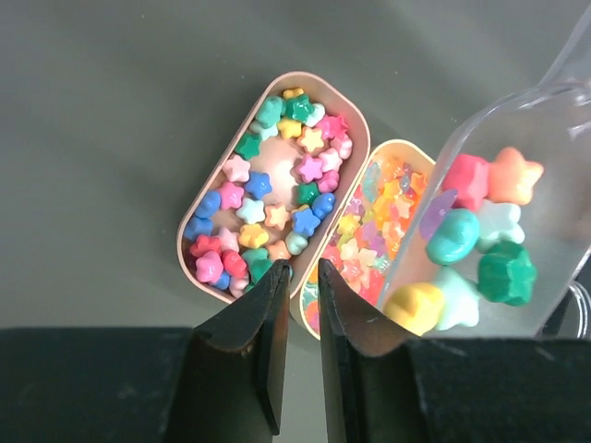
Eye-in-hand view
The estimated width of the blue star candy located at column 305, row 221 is 2.0 cm.
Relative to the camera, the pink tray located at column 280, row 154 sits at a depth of 31.6 cm.
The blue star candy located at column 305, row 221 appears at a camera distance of 29.5 cm.
